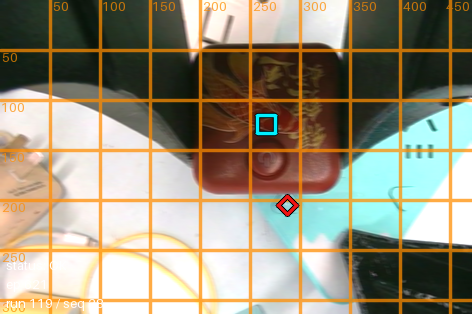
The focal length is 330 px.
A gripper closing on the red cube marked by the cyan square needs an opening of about 5.5 cm.
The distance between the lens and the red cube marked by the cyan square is 12.8 cm.
